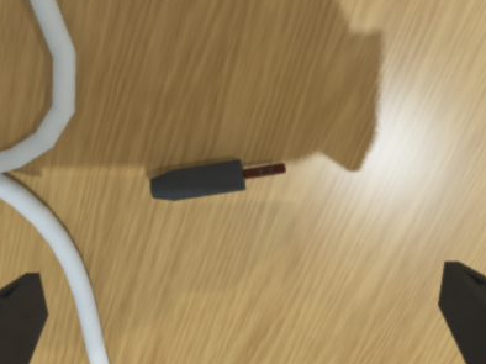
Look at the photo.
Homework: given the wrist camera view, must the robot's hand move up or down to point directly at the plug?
up
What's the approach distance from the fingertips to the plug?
3.6 centimetres
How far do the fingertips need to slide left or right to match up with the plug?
left by 1.0 centimetres
